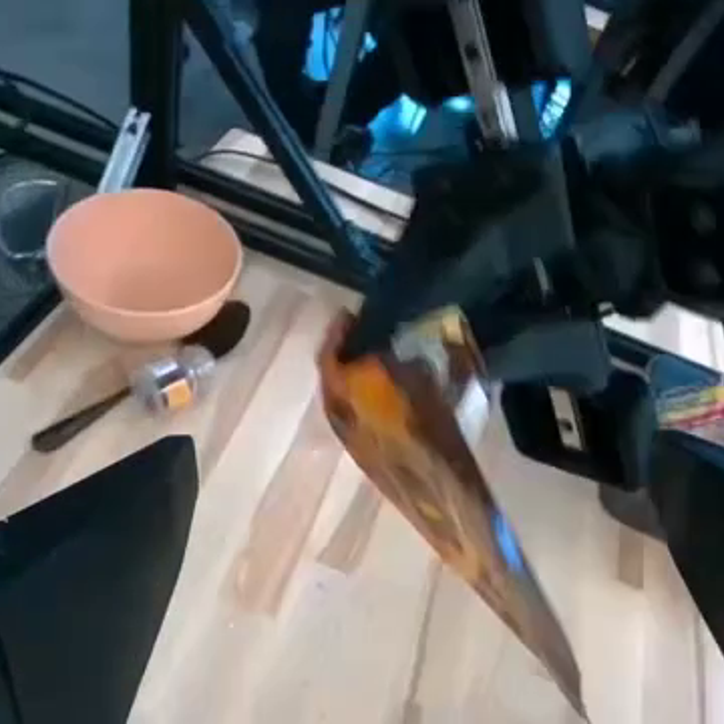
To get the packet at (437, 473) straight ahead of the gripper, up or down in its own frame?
down
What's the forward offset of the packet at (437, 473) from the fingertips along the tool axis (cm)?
approximately 4.0 cm
